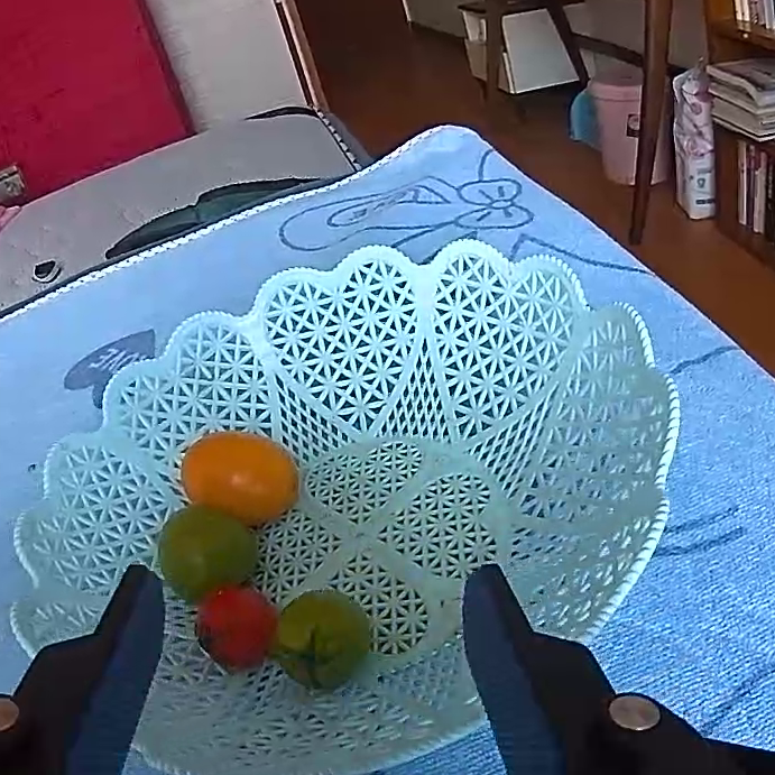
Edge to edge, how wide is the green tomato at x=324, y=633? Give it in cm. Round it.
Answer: 3 cm
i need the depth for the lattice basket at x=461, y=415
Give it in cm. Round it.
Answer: 26 cm
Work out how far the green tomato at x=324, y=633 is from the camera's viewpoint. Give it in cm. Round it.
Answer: 19 cm
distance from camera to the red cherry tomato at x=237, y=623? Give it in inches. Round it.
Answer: 8 in
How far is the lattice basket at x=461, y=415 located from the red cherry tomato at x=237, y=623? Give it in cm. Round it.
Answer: 12 cm
